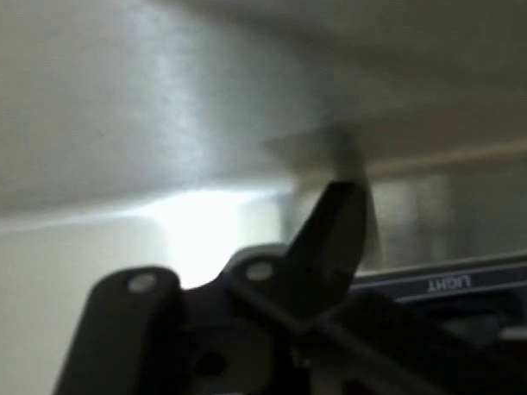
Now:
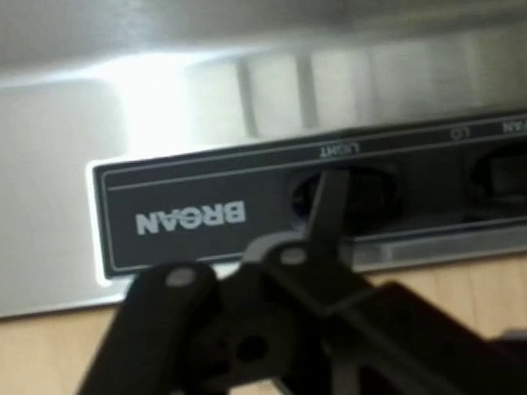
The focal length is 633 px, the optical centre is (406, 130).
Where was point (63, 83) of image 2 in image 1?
[160, 214]
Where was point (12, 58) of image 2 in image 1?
[111, 192]
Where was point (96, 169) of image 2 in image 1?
hidden
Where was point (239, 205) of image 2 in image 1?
hidden
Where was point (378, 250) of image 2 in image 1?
hidden
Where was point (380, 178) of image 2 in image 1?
[496, 317]
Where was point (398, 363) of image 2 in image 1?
on the gripper
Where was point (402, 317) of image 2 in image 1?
on the gripper
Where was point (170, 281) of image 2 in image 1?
on the gripper
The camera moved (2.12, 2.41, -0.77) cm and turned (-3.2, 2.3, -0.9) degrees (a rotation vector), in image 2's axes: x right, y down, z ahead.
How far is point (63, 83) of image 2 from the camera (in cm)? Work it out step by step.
In image 1: (160, 214)
Lens distortion: small
Without the rotation = (160, 214) rotated by (3.2, -2.3, 0.9) degrees = (131, 175)
Parallax in y = 175 − 83 = 92 px
Pixels from centre = 175 − 130 = 45 px
Depth = (focal length × move down − pixels from centre × move ahead) ÷ parallax = (633 × 2.41 − 45 × (-0.77)) ÷ 92 = (1525.53 − (-34.65)) ÷ 92 = 1560.18 ÷ 92 = 17.0 cm
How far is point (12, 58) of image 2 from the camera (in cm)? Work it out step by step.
In image 1: (111, 192)
Lens distortion: small
Without the rotation = (111, 192) rotated by (3.2, -2.3, 0.9) degrees = (80, 152)
Parallax in y = 152 − 58 = 94 px
Pixels from centre = 152 − 130 = 22 px
Depth = (focal length × move down − pixels from centre × move ahead) ÷ parallax = (633 × 2.41 − 22 × (-0.77)) ÷ 94 = (1525.53 − (-16.94)) ÷ 94 = 1542.47 ÷ 94 = 16.4 cm
